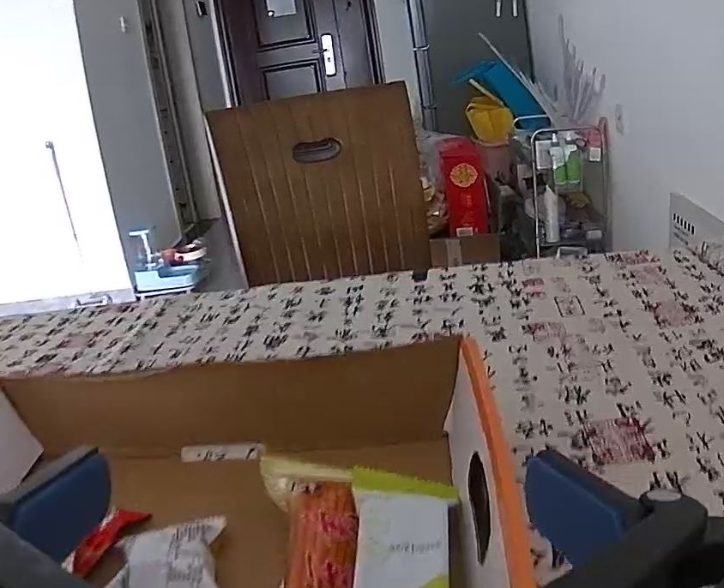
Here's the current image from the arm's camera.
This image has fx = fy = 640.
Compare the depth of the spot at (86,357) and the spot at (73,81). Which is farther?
The spot at (73,81) is deeper.
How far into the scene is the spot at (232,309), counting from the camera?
It's about 65 centimetres away.
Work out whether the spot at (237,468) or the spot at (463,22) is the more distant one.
The spot at (463,22) is more distant.
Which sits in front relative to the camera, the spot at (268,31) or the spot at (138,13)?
The spot at (138,13) is closest.
